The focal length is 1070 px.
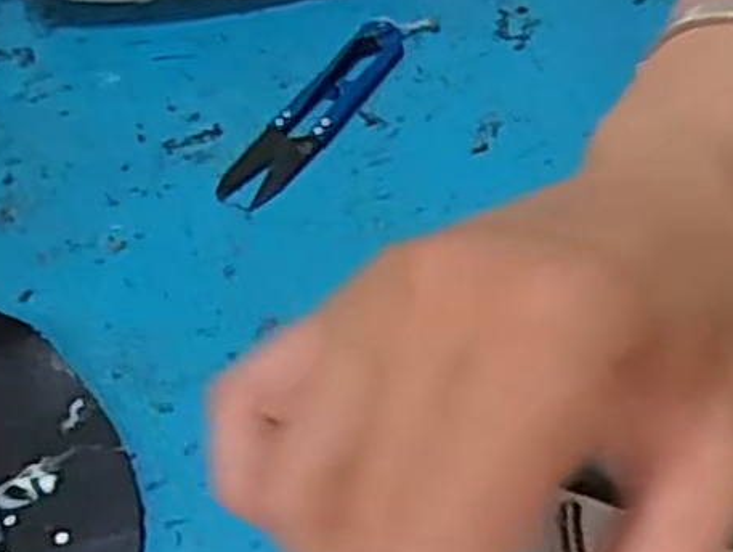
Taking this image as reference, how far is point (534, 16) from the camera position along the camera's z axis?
42.3 cm

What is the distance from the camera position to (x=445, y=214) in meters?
0.346

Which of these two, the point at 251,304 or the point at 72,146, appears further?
the point at 72,146

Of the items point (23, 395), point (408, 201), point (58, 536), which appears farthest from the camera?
point (408, 201)

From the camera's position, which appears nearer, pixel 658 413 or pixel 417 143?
pixel 658 413

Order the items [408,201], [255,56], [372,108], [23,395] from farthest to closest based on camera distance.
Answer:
[255,56], [372,108], [408,201], [23,395]

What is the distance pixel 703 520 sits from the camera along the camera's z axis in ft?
0.589

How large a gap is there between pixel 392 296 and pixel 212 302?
145mm

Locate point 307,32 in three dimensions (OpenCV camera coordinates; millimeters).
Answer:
(-24, -100, 437)

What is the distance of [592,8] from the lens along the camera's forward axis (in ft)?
1.380

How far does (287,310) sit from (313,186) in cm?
5.6

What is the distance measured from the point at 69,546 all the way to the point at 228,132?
0.173 m

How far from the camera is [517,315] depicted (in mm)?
168

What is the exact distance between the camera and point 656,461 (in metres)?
0.183

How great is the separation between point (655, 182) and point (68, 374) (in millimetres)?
174

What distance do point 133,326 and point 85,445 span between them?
4.5cm

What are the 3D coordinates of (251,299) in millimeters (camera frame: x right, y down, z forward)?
(-35, 7, 325)

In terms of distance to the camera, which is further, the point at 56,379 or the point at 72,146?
the point at 72,146

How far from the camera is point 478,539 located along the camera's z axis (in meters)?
0.156

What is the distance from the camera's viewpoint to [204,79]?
41.7cm

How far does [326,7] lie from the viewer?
1.472 feet

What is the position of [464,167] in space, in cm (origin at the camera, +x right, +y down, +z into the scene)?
(3.3, -3.6, 35.8)

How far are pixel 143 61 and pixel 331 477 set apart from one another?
0.291m
